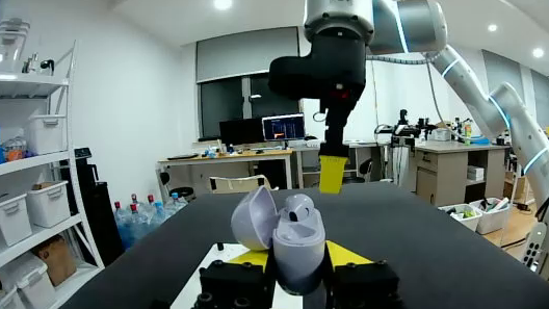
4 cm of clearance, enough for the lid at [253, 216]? yes
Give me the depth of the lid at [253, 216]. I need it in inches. 3.9 in.
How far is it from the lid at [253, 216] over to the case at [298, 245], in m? Just about 0.025 m.
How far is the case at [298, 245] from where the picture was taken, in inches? Roughly 3.7 in from the viewpoint.
